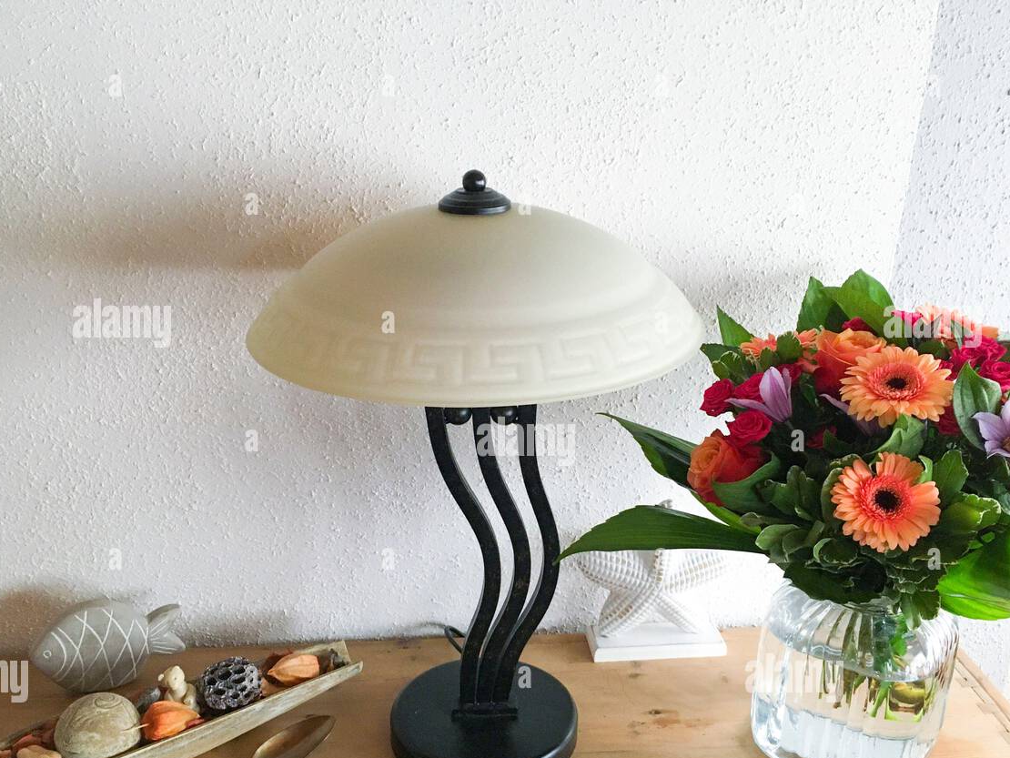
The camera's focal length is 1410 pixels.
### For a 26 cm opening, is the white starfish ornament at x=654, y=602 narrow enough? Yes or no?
Yes

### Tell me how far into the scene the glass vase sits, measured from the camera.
Around 96.9 cm

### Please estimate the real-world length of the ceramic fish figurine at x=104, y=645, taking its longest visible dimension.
Around 10.6 cm

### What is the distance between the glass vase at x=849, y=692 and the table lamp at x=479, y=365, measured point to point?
Around 35.4 cm

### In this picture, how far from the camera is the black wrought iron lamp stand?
Around 102.5 cm

